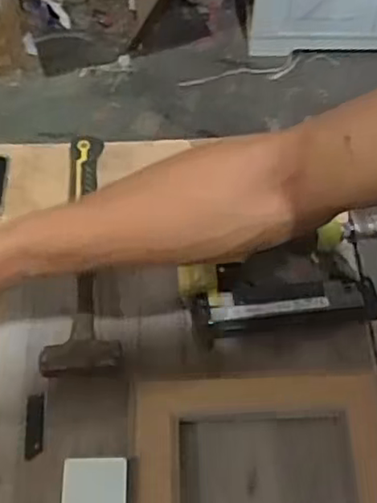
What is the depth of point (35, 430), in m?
0.57
